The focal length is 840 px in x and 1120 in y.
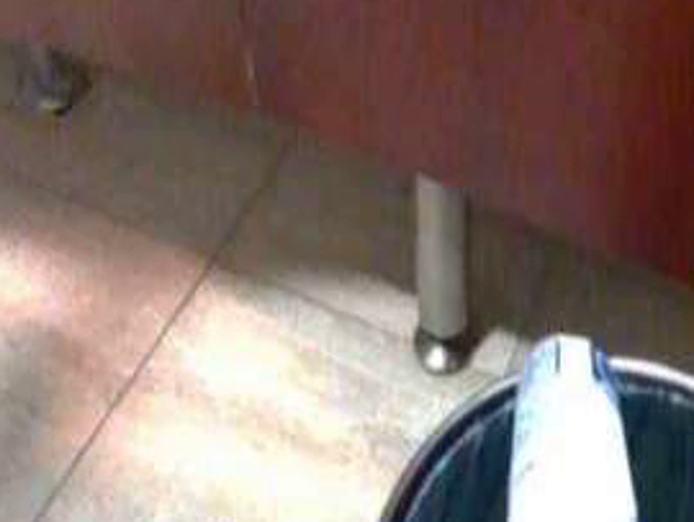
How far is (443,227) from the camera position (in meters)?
0.69

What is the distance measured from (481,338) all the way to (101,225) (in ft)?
1.31

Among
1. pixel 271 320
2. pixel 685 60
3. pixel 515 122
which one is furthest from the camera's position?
pixel 271 320

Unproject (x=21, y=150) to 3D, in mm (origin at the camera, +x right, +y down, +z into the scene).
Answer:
(-340, -86, 1000)

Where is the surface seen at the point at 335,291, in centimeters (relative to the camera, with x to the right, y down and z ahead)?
(-0.8, 2.4, 84.7)

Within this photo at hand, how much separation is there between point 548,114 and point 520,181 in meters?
0.05

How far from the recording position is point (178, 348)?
2.701ft

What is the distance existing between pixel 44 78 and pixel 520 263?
1.827 feet

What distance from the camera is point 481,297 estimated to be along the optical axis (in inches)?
32.52

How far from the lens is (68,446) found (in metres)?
0.77

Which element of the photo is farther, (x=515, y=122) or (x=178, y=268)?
(x=178, y=268)

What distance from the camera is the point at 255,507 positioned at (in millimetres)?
718

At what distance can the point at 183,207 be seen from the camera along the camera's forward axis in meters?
0.93

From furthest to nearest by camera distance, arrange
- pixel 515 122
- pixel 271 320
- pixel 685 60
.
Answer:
pixel 271 320, pixel 515 122, pixel 685 60

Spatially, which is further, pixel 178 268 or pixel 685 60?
pixel 178 268

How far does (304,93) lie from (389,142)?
0.07 m

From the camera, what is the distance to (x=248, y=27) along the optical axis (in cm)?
63.7

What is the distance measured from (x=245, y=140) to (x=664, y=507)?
650 millimetres

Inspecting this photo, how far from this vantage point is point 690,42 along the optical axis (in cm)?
46.8

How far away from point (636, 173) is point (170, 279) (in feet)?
1.64

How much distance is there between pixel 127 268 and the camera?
0.89m

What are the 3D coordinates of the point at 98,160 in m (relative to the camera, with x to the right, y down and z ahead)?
(-0.259, -0.079, 0.985)
